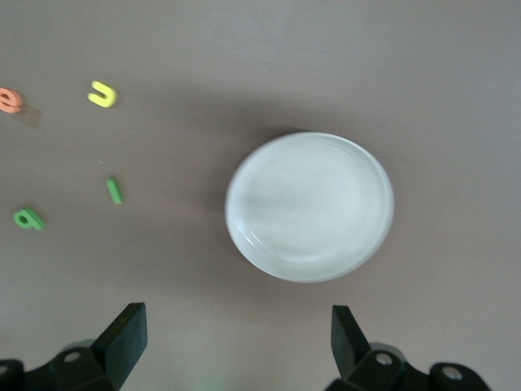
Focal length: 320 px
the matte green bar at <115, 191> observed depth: 392 mm
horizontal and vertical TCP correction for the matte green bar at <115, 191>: left by 171 mm and up by 40 mm
